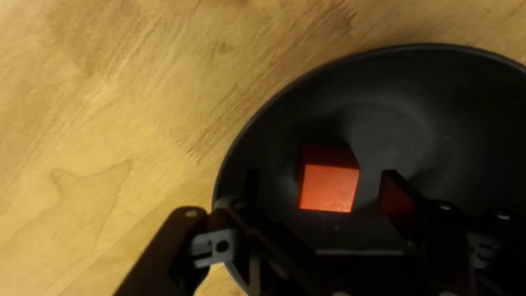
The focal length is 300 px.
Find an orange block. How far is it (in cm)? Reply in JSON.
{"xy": [329, 186], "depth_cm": 17.3}
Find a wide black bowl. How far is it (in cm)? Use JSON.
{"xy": [395, 119], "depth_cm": 18.4}
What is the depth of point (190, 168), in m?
0.21
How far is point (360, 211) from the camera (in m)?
0.22
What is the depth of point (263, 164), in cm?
18.7
